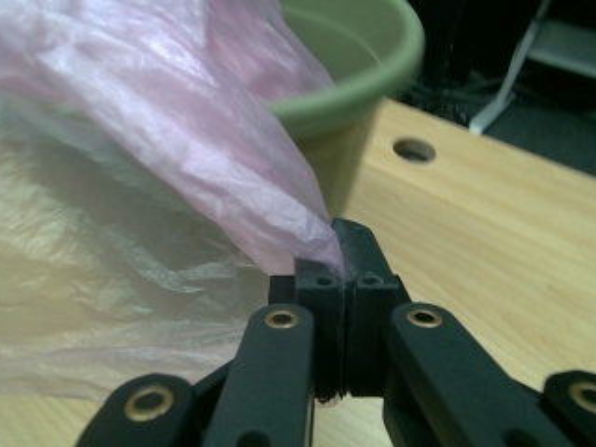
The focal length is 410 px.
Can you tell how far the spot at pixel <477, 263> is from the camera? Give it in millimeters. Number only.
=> 349
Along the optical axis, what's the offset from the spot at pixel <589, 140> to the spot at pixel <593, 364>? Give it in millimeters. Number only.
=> -1392
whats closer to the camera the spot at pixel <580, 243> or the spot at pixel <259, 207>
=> spot at pixel <259, 207>
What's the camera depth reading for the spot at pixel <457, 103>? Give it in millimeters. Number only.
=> 1807
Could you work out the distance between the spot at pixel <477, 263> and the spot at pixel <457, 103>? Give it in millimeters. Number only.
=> 1663
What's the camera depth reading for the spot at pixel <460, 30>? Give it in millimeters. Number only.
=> 1589
